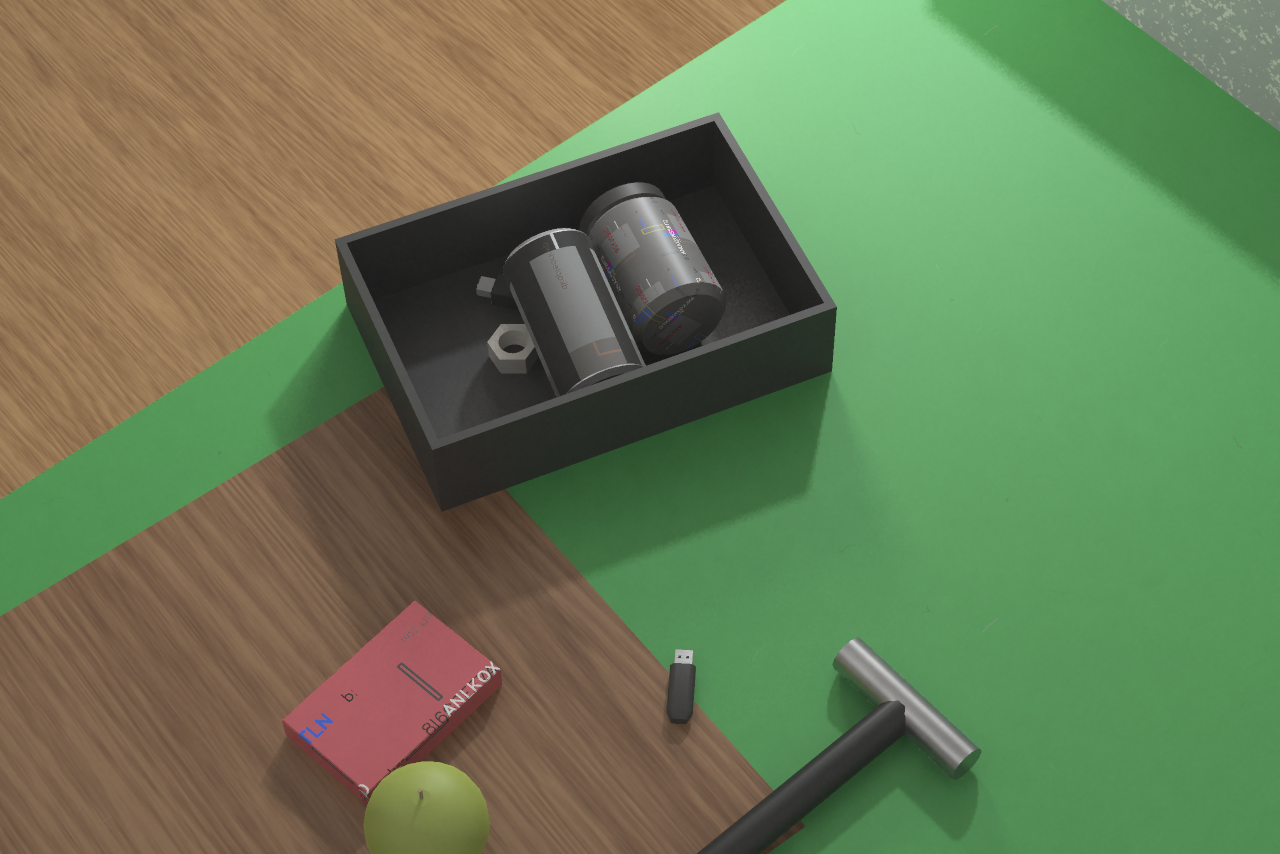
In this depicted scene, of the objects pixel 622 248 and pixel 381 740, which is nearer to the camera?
pixel 381 740

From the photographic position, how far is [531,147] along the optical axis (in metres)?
2.932

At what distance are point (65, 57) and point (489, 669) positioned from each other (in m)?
1.658

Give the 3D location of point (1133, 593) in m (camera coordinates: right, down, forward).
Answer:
(0.333, 0.112, 1.665)

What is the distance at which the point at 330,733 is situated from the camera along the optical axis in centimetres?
158.9

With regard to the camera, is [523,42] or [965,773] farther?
[523,42]

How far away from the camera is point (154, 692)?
163.3cm

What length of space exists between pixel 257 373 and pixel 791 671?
0.453m

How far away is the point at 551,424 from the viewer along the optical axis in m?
1.685

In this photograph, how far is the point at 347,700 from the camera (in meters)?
1.603

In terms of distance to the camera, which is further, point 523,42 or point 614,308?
point 523,42

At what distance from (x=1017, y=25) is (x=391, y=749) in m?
0.803

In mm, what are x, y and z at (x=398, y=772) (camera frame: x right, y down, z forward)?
(-149, 214, 1526)

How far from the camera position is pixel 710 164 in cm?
185.6

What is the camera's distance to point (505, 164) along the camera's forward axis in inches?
114.84

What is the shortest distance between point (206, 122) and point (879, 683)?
1613mm

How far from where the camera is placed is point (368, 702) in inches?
63.05
